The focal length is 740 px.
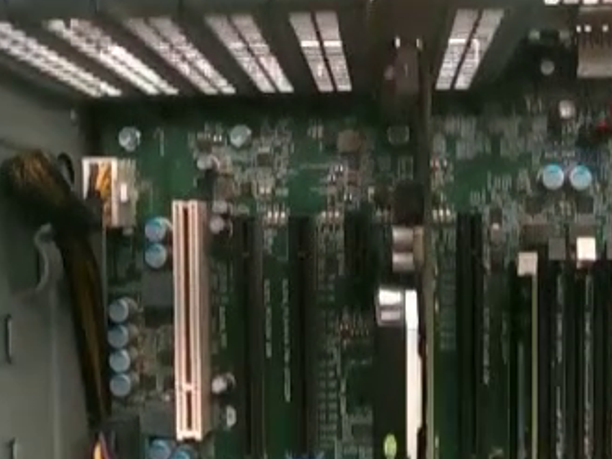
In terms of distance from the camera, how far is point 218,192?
0.278 metres

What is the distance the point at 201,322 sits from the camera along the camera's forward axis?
26.7 cm

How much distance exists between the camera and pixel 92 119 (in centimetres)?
28.3

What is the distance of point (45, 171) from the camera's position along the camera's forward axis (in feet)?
0.711

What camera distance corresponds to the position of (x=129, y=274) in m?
0.282

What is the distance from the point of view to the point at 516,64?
0.261m

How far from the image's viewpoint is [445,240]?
10.55 inches

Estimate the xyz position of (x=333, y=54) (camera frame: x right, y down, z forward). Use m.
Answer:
(0.008, -0.050, 0.216)

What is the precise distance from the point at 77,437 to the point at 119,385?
0.078 feet

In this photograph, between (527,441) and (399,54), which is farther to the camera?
(527,441)

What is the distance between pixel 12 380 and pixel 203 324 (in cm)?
6.8

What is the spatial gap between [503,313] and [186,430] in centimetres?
12.2

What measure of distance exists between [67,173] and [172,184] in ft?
0.121

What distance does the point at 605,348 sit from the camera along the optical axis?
0.256 meters

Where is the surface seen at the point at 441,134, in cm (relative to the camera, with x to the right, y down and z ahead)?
(5.0, -3.5, 27.0)

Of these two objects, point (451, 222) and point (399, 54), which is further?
point (451, 222)

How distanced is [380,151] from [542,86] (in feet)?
0.208

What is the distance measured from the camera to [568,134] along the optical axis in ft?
0.867

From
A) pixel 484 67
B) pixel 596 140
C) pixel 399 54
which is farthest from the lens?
pixel 596 140

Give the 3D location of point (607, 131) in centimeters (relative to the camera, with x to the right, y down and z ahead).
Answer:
(10.5, -3.4, 24.9)

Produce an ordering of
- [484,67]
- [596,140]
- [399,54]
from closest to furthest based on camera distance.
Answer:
1. [399,54]
2. [484,67]
3. [596,140]

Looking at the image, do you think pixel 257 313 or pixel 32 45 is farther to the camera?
pixel 257 313

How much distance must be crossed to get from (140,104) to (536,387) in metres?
0.180
